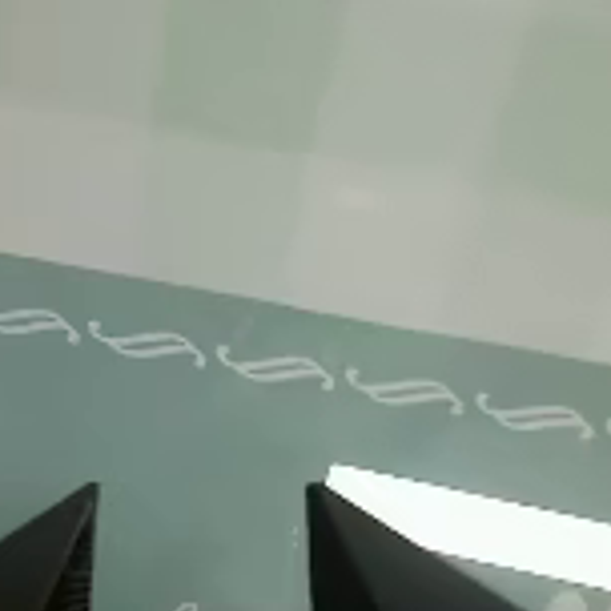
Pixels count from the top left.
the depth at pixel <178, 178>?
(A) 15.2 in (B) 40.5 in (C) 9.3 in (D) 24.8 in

(C)

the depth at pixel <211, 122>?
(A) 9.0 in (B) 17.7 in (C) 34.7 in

(A)

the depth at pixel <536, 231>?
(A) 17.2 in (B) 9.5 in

(B)

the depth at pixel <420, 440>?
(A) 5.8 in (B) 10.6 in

(B)

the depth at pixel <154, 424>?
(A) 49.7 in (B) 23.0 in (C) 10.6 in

(C)

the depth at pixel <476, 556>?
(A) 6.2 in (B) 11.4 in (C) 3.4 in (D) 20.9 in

(B)

